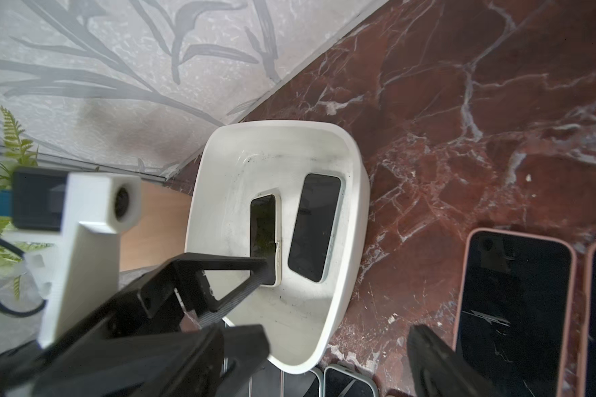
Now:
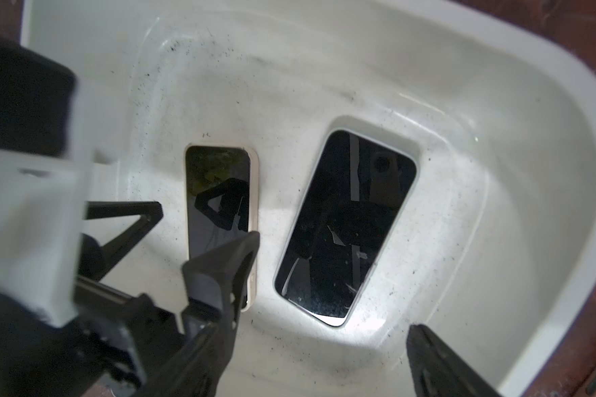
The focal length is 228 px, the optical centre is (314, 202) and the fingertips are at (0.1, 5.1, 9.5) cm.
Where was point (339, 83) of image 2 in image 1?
[309, 155]
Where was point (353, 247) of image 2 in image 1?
[321, 231]
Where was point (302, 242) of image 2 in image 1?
[298, 236]
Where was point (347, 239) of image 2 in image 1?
[317, 227]
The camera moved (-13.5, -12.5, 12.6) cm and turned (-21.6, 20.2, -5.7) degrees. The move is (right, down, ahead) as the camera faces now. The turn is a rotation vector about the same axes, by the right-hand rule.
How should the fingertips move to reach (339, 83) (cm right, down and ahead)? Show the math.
Match in image 1: (309, 155)
Lens distortion: small
Corrected for the turn = (309, 155) rotated by (21.6, -20.2, 5.7) degrees = (226, 38)
Shift in x = 226 - 339 = -113 px
Pixels from centre = 226 - 314 = -88 px
Depth = (focal length × move right - pixels from centre × move ahead) / shift = (228 × (-13.5) - (-88) × 12.6) / (-113) = (-3078 - (-1108.8)) / (-113) = -1969.2 / (-113) = 17.4 cm
Right of the camera ≈ 1.9 cm
Down from the camera ≈ -8.5 cm
Offset = (right, down, depth) - fingertips = (1.9, -8.5, 17.4) - (0.1, 5.1, 9.5) = (1.8, -13.6, 7.9) cm
Would the fingertips close on that exact spot? no
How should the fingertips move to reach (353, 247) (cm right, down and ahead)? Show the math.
Match in image 1: (321, 231)
Lens distortion: small
Corrected for the turn = (321, 231) rotated by (21.6, -20.2, 5.7) degrees = (238, 138)
Shift in x = 238 - 353 = -115 px
Pixels from centre = 238 - 314 = -76 px
Depth = (focal length × move right - pixels from centre × move ahead) / shift = (228 × (-13.5) - (-76) × 12.6) / (-115) = (-3078 - (-957.6)) / (-115) = -2120.4 / (-115) = 18.4 cm
Right of the camera ≈ 3.2 cm
Down from the camera ≈ 3.4 cm
Offset = (right, down, depth) - fingertips = (3.2, 3.4, 18.4) - (0.1, 5.1, 9.5) = (3.1, -1.7, 8.9) cm
Would the fingertips close on that exact spot? no
